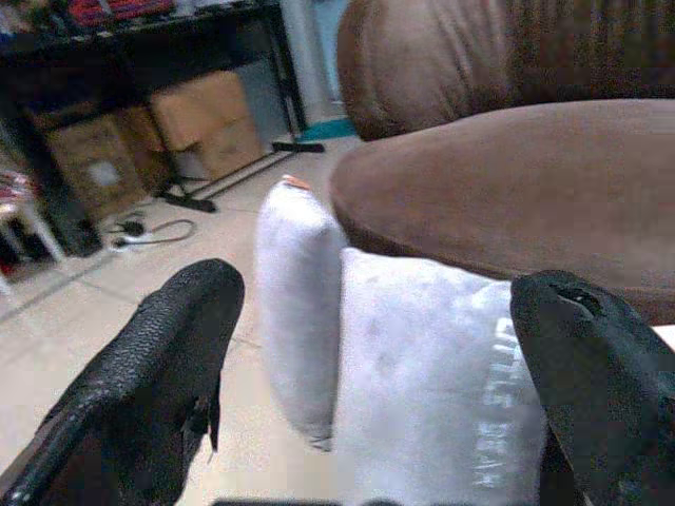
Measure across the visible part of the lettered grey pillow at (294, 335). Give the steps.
Real span ≈ 39.9 cm
Edge pixels: (289, 420), (305, 189)
Apparent span = √((305 - 289)² + (420 - 189)²) = 232 px
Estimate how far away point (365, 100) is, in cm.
77.3
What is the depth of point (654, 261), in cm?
37.6
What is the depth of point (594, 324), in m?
0.07
